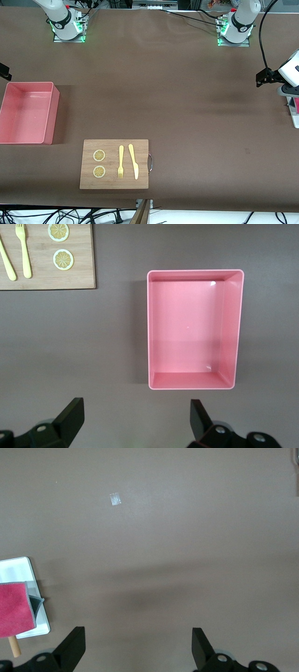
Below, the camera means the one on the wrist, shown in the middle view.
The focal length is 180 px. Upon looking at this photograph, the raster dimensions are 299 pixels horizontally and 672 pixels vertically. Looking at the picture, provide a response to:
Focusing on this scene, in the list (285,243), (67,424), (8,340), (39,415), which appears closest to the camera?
(67,424)

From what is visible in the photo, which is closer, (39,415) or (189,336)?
(189,336)

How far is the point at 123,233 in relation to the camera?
0.52 metres

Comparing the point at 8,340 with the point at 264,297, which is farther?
the point at 8,340

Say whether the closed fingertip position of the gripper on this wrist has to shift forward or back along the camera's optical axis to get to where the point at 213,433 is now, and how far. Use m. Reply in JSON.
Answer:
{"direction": "back", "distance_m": 0.063}

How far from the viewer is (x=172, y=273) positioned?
471 millimetres

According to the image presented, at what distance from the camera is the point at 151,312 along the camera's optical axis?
20.80 inches

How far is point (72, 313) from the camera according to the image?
569 mm

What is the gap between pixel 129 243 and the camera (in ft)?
1.72

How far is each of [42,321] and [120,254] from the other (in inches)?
12.79

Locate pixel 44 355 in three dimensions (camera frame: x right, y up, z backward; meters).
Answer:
(-0.354, -0.064, -0.599)

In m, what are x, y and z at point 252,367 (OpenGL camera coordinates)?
(0.337, -0.101, -0.591)

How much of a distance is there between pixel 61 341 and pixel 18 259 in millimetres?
268

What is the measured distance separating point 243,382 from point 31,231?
2.626 feet

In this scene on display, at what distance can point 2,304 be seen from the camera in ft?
1.86

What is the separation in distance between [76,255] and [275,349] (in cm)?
68.1

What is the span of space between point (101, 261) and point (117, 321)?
0.604ft

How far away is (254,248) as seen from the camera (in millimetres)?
520

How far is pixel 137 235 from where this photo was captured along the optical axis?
521 mm

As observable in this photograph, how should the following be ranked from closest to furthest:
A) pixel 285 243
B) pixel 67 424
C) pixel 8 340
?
1. pixel 67 424
2. pixel 285 243
3. pixel 8 340

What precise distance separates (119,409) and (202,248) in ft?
1.93

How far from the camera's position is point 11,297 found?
0.56 metres

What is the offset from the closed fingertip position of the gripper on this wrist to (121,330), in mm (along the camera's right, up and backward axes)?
(-81, 79, -414)

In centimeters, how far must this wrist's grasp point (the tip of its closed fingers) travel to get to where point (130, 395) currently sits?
48.2

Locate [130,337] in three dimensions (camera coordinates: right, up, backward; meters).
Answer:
(-0.064, -0.001, -0.581)

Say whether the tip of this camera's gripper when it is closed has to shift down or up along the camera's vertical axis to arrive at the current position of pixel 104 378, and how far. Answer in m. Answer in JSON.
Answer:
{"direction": "down", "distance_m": 0.081}

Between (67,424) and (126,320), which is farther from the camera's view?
(126,320)
